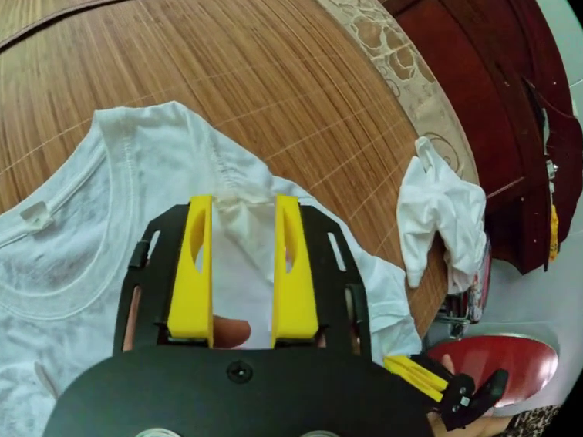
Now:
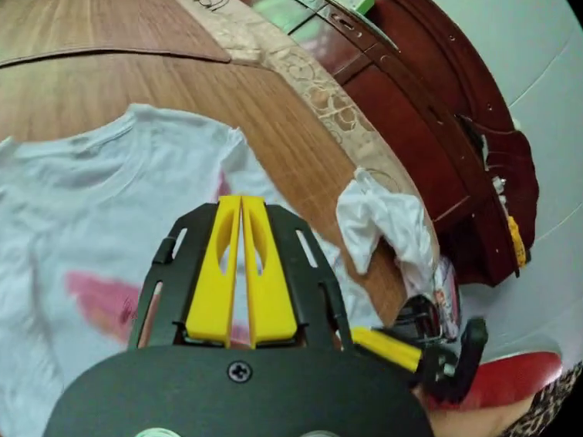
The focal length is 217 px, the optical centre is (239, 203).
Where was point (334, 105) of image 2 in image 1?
[388, 43]
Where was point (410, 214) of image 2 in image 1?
[473, 211]
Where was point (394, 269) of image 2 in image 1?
[442, 266]
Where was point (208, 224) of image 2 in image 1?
moved
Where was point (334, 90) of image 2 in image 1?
[386, 22]
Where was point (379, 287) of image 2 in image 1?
[424, 295]
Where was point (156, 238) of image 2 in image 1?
hidden
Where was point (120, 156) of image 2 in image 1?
[97, 221]
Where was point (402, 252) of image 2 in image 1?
[457, 260]
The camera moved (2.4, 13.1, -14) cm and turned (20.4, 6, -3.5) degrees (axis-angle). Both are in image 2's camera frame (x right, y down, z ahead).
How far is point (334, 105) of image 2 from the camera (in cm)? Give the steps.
Match in image 1: (388, 43)
Lens distortion: too large to triangulate
Depth: about 72.3 cm
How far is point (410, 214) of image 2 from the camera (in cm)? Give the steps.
Match in image 1: (473, 211)
Lens distortion: too large to triangulate
Depth: about 45.4 cm
